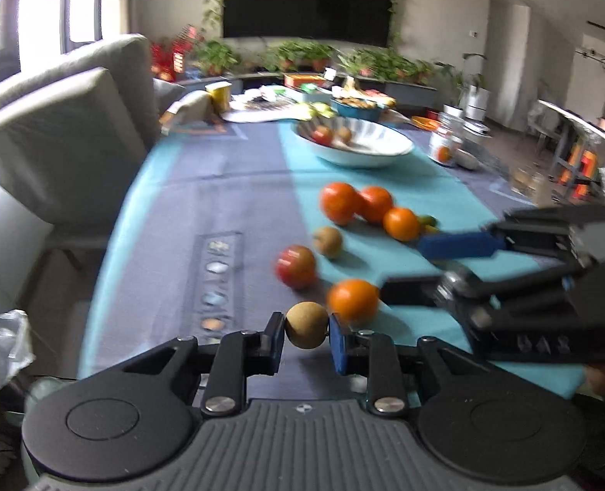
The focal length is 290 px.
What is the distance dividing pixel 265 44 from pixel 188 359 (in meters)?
2.79

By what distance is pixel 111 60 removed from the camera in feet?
1.36

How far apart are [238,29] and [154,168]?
241.6cm

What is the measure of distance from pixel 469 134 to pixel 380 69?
4.232ft

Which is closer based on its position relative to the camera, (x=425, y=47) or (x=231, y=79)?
(x=231, y=79)

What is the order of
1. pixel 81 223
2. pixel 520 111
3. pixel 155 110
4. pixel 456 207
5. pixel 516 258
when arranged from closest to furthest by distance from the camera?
1. pixel 516 258
2. pixel 456 207
3. pixel 155 110
4. pixel 81 223
5. pixel 520 111

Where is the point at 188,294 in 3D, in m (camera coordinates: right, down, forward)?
(-0.085, 0.036, 0.202)

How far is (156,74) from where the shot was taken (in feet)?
6.15

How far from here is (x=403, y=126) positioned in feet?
1.91

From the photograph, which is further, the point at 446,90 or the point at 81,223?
the point at 446,90

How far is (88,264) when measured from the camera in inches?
36.80

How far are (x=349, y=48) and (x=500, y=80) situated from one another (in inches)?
101.32

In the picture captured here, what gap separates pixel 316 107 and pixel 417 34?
2.55 metres

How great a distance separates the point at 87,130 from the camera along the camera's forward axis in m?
0.45

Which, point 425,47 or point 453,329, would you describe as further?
point 425,47

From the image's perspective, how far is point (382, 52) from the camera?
2.37m

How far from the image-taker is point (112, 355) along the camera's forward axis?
154 millimetres

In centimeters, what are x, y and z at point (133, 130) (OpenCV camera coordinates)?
(-39.4, -27.0, 55.5)

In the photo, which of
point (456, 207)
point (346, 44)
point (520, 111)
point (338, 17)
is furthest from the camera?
point (520, 111)

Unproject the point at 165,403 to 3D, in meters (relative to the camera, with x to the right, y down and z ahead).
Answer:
(-0.032, 0.037, 0.055)

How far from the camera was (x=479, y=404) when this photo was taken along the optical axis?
5.2 centimetres

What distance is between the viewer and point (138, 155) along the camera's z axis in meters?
0.60

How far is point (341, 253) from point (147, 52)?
63.2 centimetres
